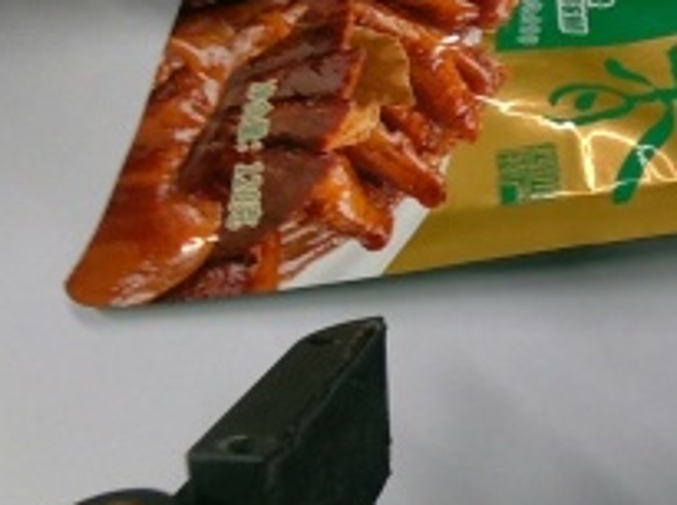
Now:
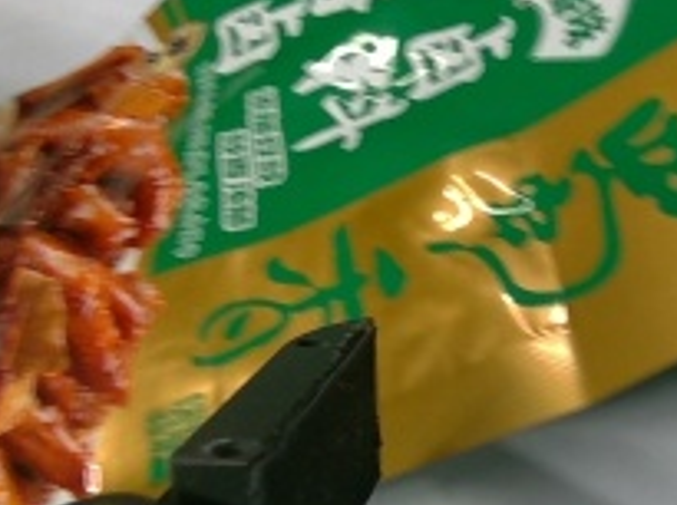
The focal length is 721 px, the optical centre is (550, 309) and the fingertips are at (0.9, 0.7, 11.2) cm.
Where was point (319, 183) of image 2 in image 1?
[646, 13]
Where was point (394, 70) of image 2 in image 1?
out of view
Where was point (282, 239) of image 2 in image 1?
[617, 47]
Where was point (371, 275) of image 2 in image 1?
out of view
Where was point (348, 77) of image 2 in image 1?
out of view
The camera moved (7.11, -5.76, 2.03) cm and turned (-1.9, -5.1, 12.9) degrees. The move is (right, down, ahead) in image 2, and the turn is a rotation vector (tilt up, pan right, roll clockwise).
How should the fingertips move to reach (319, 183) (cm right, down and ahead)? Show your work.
In image 1: (646, 13)
Lens distortion: small
Corrected for the turn = (646, 13) rotated by (1.9, 5.1, -12.9) degrees = (640, -41)
Parallax in x = 640 - 319 = 321 px
Pixels from centre = 640 - 550 = 90 px
Depth = (focal length * move right - pixels from centre * move ahead) / parallax = (721 * 7.11 - 90 * 2.03) / 321 = (5126.31 - 182.7) / 321 = 4943.61 / 321 = 15.4 cm
Right of the camera = (x - centre x) * depth / focal length = (319 - 550) * 15.4 / 721 = -4.9 cm
Down from the camera = (y - centre y) * depth / focal length = (183 - 309) * 15.4 / 721 = -2.7 cm
From the fingertips = (right, down, depth) - fingertips = (-4.9, -2.7, 15.4) - (0.9, 0.7, 11.2) = (-5.8, -3.4, 4.2) cm
Would the fingertips close on that exact spot? no
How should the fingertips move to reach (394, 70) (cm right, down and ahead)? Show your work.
In image 1: out of view, so can't triangulate
Depth: about 16.1 cm
Right of the camera = (x - centre x) * depth / focal length = (394 - 550) * 16.1 / 721 = -3.5 cm
Down from the camera = (y - centre y) * depth / focal length = (70 - 309) * 16.1 / 721 = -5.3 cm
From the fingertips = (right, down, depth) - fingertips = (-3.5, -5.3, 16.1) - (0.9, 0.7, 11.2) = (-4.4, -6.0, 4.9) cm
Would the fingertips close on that exact spot? no
